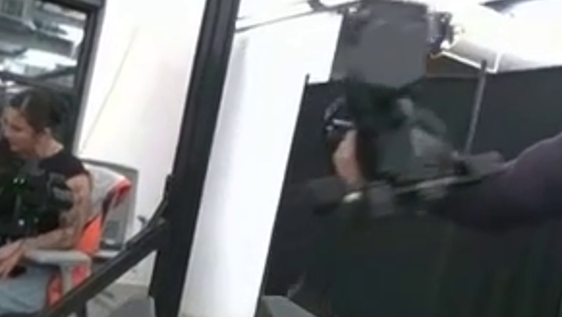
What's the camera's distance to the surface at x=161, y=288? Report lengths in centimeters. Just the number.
76.5

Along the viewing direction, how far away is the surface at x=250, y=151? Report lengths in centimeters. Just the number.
365.7

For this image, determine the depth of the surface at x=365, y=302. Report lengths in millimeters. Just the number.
2390

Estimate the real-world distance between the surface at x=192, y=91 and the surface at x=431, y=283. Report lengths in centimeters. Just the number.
160.8

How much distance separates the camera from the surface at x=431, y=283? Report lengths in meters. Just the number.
2.185

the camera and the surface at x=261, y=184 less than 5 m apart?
Yes.

